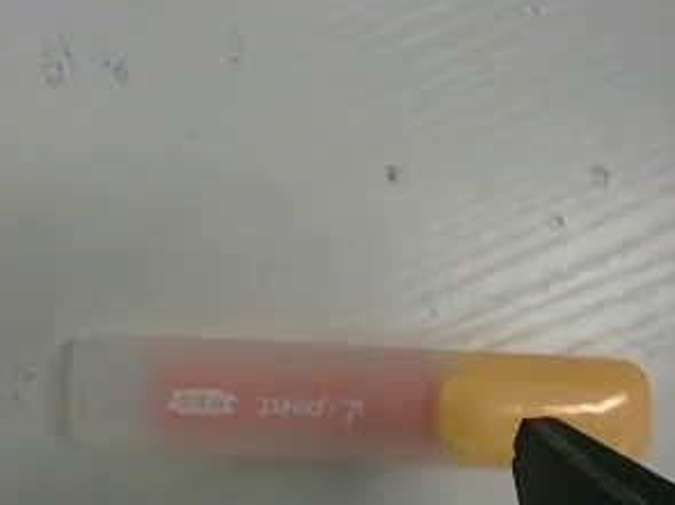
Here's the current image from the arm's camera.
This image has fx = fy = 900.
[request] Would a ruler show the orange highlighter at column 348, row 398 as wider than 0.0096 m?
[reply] Yep.
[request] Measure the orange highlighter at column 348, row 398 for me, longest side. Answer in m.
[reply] 0.124 m.
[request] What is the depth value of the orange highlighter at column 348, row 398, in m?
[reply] 0.186 m.
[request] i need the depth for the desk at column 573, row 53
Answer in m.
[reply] 0.186 m.
